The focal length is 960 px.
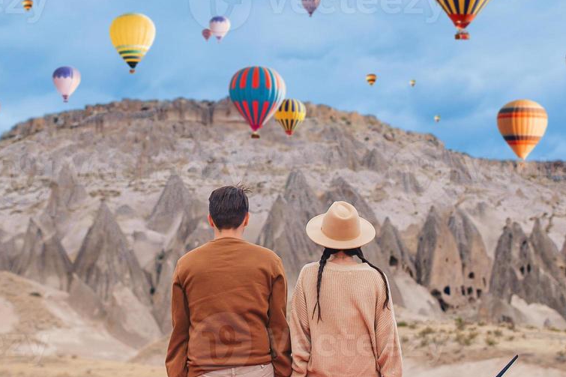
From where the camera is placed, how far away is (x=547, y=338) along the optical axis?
106ft

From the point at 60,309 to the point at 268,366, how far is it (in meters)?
44.4

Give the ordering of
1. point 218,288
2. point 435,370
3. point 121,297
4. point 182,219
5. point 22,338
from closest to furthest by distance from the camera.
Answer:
1. point 218,288
2. point 435,370
3. point 22,338
4. point 121,297
5. point 182,219

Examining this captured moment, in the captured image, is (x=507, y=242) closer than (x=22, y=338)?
No

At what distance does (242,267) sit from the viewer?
5.46 meters

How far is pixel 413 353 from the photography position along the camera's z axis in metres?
31.6

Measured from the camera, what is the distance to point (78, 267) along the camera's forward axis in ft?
191

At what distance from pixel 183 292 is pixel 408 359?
87.9 ft

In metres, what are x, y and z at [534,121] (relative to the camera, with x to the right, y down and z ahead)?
(13.20, -3.53, 50.53)

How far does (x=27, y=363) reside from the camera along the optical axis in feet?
107

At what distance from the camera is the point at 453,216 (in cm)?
7220

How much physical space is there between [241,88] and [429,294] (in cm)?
1741

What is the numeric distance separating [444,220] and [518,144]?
16393 millimetres

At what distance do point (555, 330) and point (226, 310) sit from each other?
33265 millimetres

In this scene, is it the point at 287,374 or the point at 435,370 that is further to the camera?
the point at 435,370

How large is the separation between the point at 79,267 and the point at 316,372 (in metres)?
54.4

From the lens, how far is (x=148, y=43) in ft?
175

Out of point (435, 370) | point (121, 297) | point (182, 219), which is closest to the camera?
point (435, 370)

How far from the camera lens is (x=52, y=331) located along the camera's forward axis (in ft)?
147

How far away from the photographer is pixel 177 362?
5.56 m

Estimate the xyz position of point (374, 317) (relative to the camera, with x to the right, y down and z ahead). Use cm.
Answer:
(51, 73, 541)

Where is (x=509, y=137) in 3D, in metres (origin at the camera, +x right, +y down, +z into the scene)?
(11.94, -2.68, 50.82)
